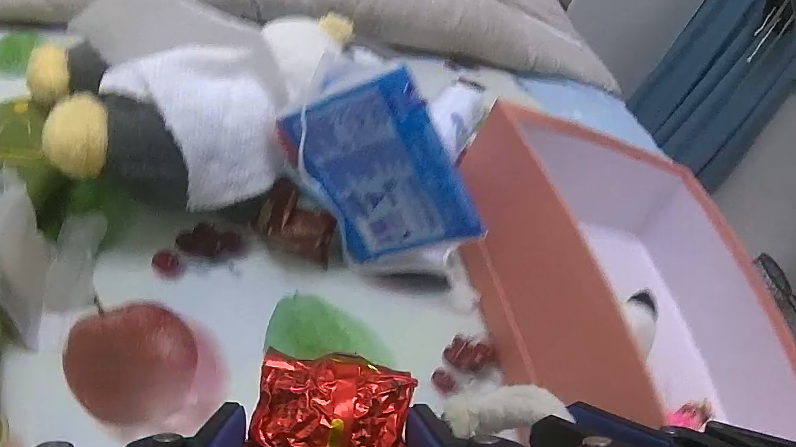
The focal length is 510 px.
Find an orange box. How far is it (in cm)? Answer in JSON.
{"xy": [552, 292], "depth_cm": 33.1}
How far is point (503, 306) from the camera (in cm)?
37.8
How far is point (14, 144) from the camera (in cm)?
29.7
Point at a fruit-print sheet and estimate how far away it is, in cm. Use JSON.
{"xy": [165, 292], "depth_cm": 33.2}
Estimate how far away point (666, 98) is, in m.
1.94
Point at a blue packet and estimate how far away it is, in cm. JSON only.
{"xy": [382, 169], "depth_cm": 33.4}
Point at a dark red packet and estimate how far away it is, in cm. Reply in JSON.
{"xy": [297, 224], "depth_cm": 36.1}
